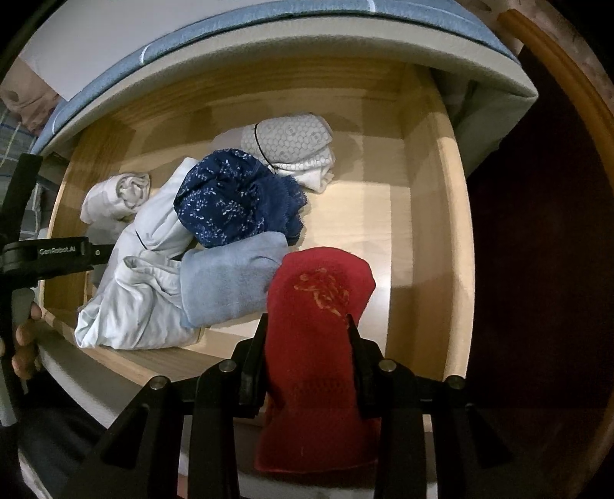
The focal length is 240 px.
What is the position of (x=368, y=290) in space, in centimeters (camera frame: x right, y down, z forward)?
(3.6, 1.7, 13.1)

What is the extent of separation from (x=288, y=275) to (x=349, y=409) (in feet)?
0.226

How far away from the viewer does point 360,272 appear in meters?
0.128

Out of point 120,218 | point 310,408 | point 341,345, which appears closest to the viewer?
point 310,408

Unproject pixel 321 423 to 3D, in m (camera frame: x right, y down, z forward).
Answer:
(0.005, 0.050, 0.061)

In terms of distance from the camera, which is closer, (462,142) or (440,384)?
(440,384)

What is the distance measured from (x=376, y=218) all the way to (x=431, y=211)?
0.052m

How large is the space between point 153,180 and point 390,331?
28.7 cm

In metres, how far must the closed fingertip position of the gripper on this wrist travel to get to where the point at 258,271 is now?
0.045

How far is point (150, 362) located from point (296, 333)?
0.419 ft

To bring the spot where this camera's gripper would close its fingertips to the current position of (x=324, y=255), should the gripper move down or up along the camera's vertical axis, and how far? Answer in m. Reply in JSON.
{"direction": "up", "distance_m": 0.039}

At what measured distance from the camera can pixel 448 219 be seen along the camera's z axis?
0.111m

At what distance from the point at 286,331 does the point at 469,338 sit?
93mm

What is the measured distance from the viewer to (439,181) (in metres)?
0.122

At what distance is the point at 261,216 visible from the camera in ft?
0.531

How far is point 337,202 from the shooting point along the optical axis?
0.623ft

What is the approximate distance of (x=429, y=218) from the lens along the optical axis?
0.141 metres

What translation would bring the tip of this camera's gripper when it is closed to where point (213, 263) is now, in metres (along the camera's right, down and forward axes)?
(-0.061, -0.034, 0.018)

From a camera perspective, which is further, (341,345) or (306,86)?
(306,86)

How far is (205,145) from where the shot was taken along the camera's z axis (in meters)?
0.218

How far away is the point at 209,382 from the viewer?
0.224 ft

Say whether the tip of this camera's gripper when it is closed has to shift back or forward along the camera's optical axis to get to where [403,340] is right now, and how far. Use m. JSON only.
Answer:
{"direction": "forward", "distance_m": 0.036}

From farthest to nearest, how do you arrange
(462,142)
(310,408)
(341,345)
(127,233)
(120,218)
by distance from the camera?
(120,218), (127,233), (462,142), (341,345), (310,408)

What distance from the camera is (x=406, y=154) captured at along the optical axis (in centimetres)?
18.8

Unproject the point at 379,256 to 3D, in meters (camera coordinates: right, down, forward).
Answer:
(0.058, -0.003, 0.179)

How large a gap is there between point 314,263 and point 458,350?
0.089 metres

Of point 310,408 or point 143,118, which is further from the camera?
point 143,118
